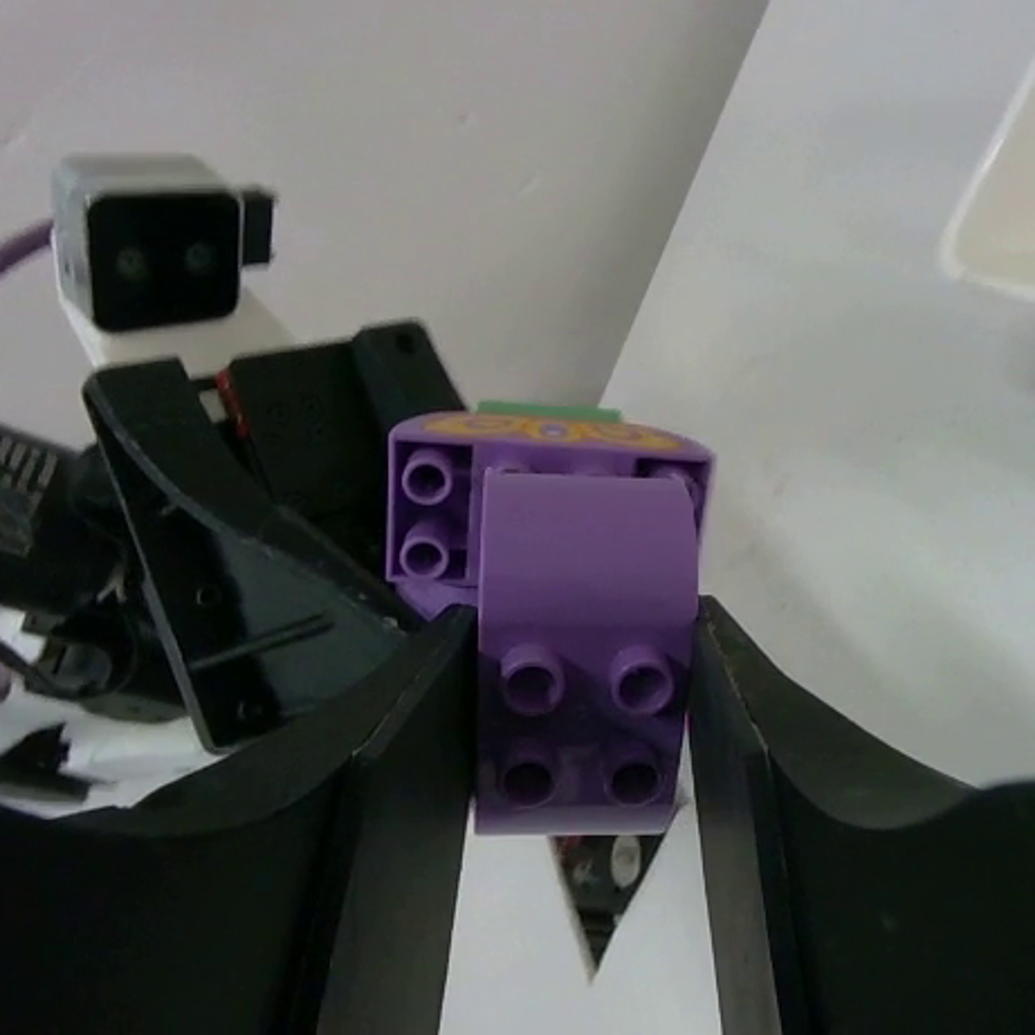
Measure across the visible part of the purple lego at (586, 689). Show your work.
Physical size ~ 5.5 cm
Endpoints: (585, 834), (589, 477)
Apparent size = sqrt((589 - 585)**2 + (834 - 477)**2) = 357 px
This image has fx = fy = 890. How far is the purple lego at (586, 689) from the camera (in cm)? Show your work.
Depth = focal length * physical size / apparent size = 890 * 5.5 / 357 = 13.7 cm
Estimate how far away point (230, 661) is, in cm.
21.9
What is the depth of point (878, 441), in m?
0.399
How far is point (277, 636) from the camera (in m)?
0.208
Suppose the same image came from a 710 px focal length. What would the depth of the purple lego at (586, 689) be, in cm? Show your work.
Depth = focal length * physical size / apparent size = 710 * 5.5 / 357 = 10.9 cm
